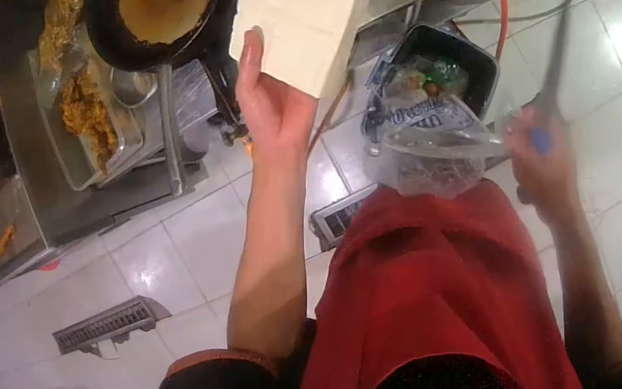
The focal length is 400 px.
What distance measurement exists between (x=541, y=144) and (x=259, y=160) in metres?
0.29

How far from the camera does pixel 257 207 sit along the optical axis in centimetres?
40.9

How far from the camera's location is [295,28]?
0.34 metres

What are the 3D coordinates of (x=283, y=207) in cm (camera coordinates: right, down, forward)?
(-2.8, 1.3, 40.5)

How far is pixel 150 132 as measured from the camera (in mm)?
857

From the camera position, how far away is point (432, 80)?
0.99m

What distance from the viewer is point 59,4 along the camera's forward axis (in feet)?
2.28

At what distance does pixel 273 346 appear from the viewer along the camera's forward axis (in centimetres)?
38.8

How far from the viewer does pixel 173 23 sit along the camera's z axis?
2.079 ft

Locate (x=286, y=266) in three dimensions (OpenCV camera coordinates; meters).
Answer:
(-0.026, 0.075, 0.405)

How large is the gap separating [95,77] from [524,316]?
3.144 ft

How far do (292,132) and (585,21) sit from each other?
4.746 feet

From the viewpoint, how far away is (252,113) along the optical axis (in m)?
0.39

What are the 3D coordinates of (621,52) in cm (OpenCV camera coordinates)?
(122.6, -53.6, 112.7)

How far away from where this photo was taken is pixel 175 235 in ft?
5.27
